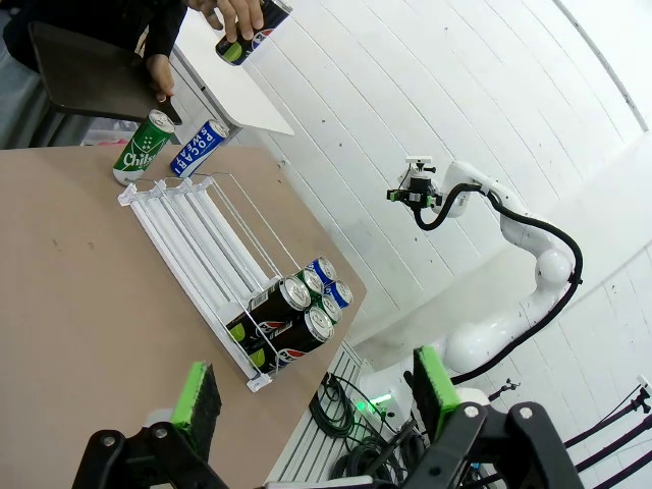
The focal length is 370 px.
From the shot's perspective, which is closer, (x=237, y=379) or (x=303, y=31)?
(x=237, y=379)

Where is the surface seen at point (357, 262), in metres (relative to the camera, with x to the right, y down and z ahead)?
(0.189, 0.078, 2.125)

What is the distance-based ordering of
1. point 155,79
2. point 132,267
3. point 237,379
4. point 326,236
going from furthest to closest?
1. point 326,236
2. point 155,79
3. point 237,379
4. point 132,267

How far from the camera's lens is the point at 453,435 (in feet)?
0.277

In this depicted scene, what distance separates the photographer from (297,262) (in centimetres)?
91.5

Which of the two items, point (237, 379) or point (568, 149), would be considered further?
point (568, 149)

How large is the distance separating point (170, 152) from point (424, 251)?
5.121ft

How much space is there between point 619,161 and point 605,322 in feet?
3.080

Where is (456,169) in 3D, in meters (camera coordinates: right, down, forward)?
(0.385, -0.230, 1.012)

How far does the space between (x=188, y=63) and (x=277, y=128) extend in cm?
46.0

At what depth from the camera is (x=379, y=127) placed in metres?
1.941

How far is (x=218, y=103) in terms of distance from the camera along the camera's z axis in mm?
1142

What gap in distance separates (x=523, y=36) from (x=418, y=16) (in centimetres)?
60.1

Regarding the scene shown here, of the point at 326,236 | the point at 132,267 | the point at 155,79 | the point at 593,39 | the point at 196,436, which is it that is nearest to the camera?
the point at 196,436

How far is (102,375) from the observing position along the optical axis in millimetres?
355

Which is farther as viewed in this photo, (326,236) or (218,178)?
(326,236)

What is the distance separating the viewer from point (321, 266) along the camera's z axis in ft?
2.153

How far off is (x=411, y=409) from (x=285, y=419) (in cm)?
65.3

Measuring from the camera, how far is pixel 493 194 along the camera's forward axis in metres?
0.952

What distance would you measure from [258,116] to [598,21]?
2022 mm

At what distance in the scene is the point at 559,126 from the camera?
1621mm

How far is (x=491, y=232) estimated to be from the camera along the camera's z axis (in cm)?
185.5

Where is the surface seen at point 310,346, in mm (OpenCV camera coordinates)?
(-20, 141, 518)
